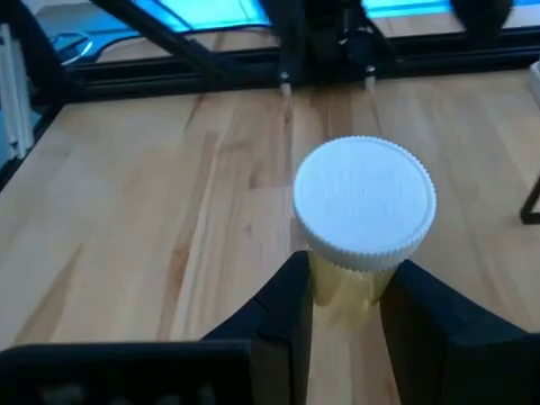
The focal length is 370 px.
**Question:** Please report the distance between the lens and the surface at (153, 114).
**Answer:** Around 48.2 cm.

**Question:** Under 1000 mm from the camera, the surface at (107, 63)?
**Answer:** yes

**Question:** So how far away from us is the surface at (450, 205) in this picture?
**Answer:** The surface at (450, 205) sits about 31.2 cm away.

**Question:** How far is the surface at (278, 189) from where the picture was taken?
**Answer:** Around 36.1 cm.

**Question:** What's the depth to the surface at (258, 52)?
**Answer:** That's 51.3 cm.

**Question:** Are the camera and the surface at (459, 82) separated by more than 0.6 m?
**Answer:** no

